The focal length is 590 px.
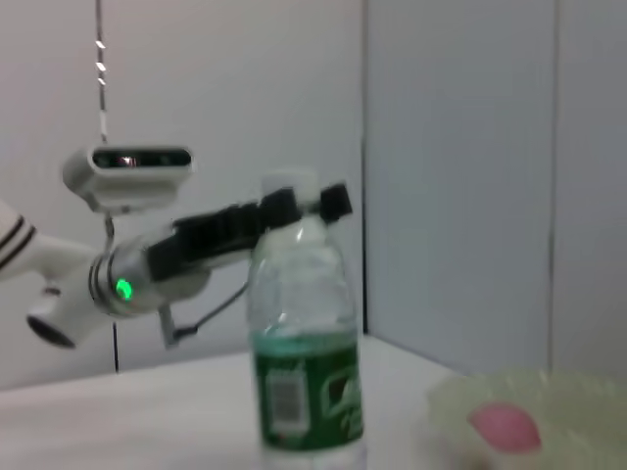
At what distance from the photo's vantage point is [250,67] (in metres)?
0.90

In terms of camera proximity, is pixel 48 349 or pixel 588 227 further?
pixel 48 349

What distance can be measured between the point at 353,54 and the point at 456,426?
64.1cm

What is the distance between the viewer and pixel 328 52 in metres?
0.94

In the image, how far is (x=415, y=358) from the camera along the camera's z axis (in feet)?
2.79

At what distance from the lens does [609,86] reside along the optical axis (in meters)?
0.58

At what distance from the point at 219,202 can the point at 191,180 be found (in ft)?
0.18

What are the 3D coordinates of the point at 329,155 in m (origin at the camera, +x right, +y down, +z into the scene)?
(0.015, -0.132, 0.966)

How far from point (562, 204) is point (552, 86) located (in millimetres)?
126

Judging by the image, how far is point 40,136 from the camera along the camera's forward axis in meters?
0.81

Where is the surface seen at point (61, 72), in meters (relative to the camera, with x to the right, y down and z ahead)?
(-0.350, -0.221, 0.809)

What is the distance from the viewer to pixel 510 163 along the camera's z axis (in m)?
0.70

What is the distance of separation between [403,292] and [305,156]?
0.875 feet

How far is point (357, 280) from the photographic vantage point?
3.354 ft

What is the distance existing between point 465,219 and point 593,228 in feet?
0.64

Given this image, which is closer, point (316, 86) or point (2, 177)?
point (2, 177)

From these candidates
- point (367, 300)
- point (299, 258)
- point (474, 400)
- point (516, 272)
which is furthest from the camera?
point (367, 300)

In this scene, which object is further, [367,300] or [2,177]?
[367,300]

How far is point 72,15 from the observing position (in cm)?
80.2

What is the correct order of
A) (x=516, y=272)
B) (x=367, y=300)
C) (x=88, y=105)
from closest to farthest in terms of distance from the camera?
(x=516, y=272), (x=88, y=105), (x=367, y=300)

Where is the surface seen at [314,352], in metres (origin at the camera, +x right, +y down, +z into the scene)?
(-0.003, 0.076, 0.386)

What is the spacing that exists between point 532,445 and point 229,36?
684 millimetres

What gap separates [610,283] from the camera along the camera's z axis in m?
0.59
